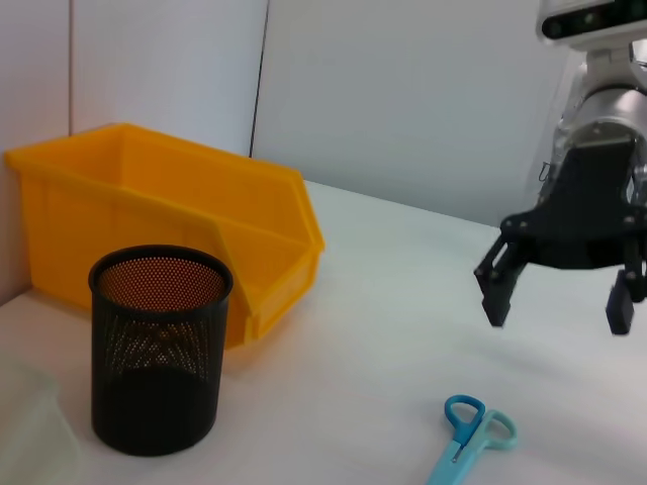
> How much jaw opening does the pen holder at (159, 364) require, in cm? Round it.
Approx. 8 cm.
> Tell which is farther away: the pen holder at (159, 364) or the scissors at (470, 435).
The scissors.
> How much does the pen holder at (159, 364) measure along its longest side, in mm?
Approx. 128 mm.
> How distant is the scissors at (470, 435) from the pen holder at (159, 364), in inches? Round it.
Approx. 9 in.
